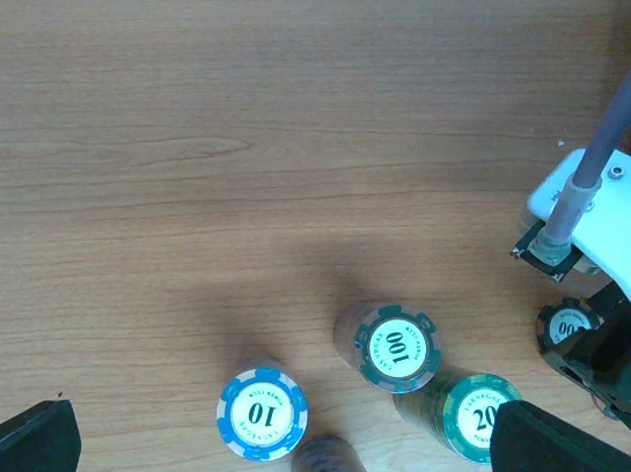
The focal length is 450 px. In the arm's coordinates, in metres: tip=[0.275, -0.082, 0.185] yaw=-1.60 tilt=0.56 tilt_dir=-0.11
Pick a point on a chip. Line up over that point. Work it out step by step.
Chip: at (261, 408)
Going straight down, the gripper lands at: (273, 374)
Offset right in the picture: about -0.006 m
Offset up in the picture: about -0.015 m
Picture right, in the arm's axes = (cos(yaw), sin(yaw)) = (cos(-1.60), sin(-1.60)) = (-0.029, -1.000)
Picture up, in the arm's axes = (-sin(yaw), cos(yaw)) = (1.000, -0.029)
Move = offset right * picture right + offset up * picture up = -0.006 * (-0.029, -1.000) + (-0.015) * (1.000, -0.029) = (-0.015, 0.006) m
Goal = tip + move = (0.275, -0.082) + (-0.015, 0.006) = (0.260, -0.076) m
Distance to move = sqrt((-0.015)^2 + 0.006^2) = 0.016 m
Lined up already (within 0.02 m)? 0.016 < 0.02, so yes
